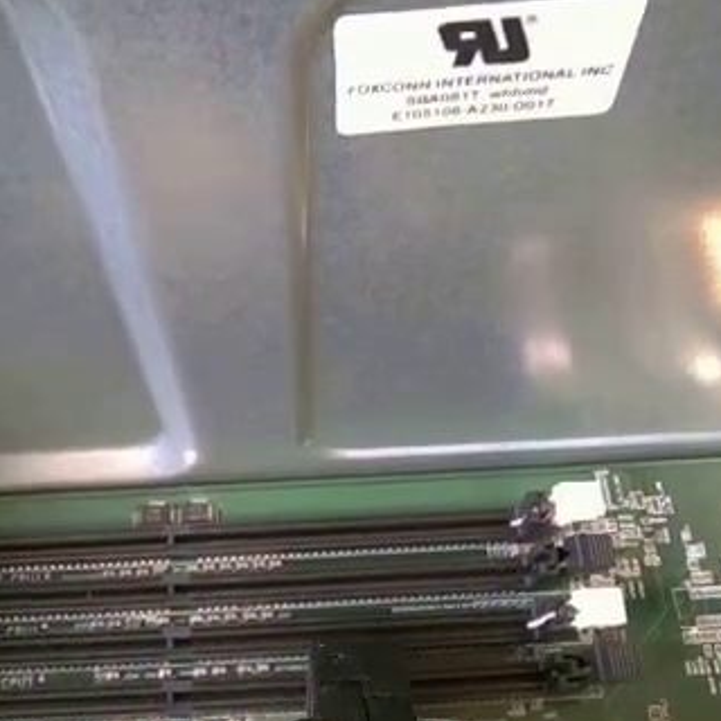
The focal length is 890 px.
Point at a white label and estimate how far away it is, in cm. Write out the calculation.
Location: (501, 59)
Endpoints: (337, 76), (629, 52)
Size in pixels = √((629 - 337)² + (76 - 52)²) = 293 px
Physical size ≈ 3.0 cm
Distance from the camera = focal length · physical size / size in pixels = 890 · 3.0 / 293 = 9.1 cm
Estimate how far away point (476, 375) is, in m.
0.154
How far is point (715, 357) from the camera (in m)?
0.153
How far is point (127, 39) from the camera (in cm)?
8.4
